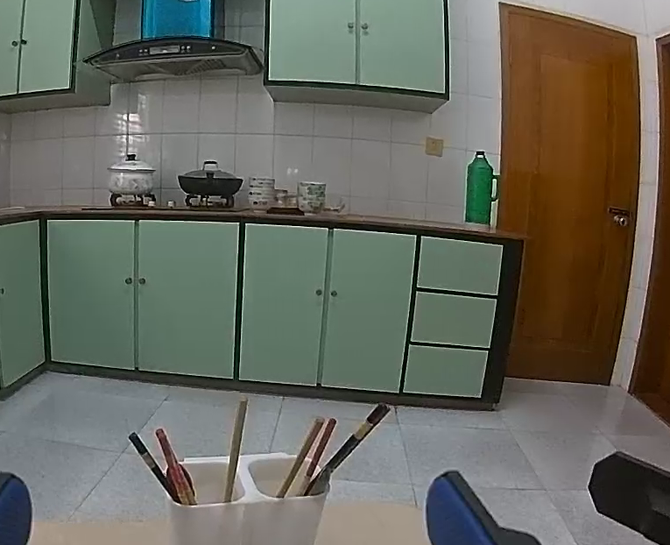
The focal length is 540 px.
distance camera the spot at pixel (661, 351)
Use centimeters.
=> ~271.0 cm
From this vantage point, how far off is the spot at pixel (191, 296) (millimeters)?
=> ~2252 mm
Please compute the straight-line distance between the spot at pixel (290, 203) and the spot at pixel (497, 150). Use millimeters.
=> ~1169 mm
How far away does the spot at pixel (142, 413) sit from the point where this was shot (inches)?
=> ~77.4 in
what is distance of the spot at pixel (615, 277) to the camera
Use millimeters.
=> ~2825 mm
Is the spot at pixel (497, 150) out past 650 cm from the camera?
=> no
